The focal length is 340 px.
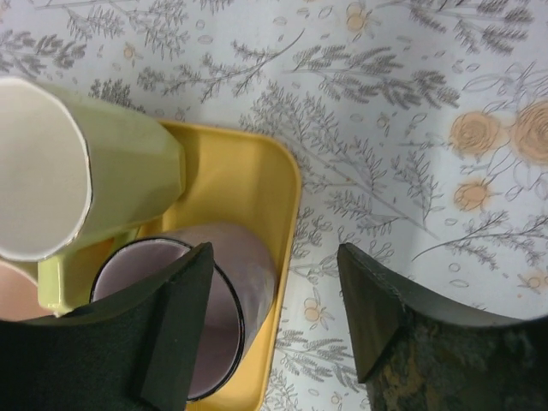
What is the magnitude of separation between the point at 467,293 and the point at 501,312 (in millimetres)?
24

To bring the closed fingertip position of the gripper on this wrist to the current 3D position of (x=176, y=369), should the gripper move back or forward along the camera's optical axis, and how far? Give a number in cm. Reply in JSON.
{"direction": "back", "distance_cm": 4.8}

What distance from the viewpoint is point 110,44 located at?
0.257 metres

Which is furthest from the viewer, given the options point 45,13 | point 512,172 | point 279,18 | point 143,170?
point 45,13

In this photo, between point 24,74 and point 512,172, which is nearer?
point 512,172

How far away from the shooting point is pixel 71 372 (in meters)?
0.056

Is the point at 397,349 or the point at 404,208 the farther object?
the point at 404,208

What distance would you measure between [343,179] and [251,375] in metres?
0.163

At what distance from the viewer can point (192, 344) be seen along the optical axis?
4.65 inches

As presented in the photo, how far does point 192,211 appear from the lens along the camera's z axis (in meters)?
0.253

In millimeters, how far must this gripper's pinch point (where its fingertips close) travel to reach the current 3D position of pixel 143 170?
88

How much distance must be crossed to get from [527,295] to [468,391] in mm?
202

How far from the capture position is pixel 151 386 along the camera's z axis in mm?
81

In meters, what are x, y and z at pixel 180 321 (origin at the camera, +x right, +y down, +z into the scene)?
(-0.030, 0.035, 0.104)

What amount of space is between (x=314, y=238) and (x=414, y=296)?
152 millimetres

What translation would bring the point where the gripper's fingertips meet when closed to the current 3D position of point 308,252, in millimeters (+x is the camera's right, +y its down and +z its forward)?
(23, 12, 91)

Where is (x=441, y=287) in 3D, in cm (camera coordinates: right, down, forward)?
(11.0, 5.2, 22.2)

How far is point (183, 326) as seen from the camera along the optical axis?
10.8 centimetres

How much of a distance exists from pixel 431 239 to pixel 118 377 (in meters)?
0.205

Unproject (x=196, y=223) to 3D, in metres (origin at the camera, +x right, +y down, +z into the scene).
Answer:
(-0.061, 0.011, 0.254)

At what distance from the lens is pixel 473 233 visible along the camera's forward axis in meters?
0.215

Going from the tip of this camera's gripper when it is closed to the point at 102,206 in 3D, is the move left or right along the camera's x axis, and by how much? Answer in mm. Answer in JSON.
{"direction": "left", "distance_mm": 80}

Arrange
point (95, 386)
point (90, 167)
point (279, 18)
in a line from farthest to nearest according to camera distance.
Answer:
point (279, 18)
point (90, 167)
point (95, 386)

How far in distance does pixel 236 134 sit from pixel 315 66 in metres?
0.070

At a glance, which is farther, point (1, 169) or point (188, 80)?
point (188, 80)

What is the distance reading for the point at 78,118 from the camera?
14.0 centimetres

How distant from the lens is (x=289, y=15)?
226 millimetres
